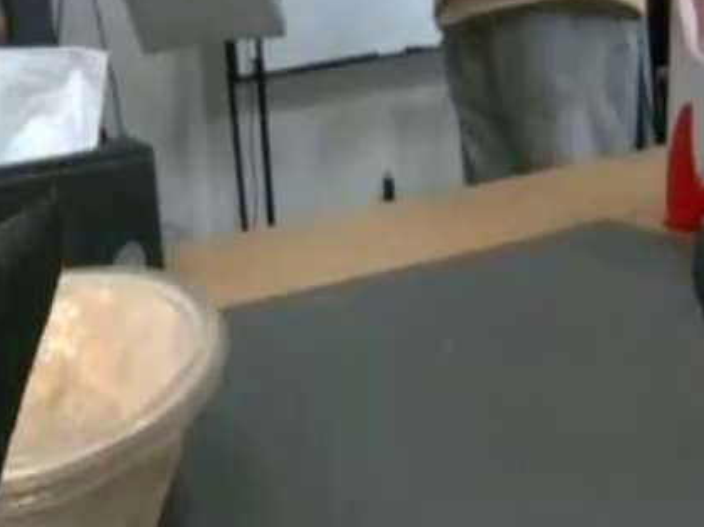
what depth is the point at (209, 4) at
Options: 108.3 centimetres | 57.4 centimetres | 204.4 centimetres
204.4 centimetres
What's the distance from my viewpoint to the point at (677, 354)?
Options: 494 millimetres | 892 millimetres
494 millimetres
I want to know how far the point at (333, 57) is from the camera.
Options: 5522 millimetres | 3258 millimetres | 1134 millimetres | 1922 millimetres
3258 millimetres
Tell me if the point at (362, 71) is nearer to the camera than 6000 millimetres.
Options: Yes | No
Yes
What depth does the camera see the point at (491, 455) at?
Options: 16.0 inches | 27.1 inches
16.0 inches
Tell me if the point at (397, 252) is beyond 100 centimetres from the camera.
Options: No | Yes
No
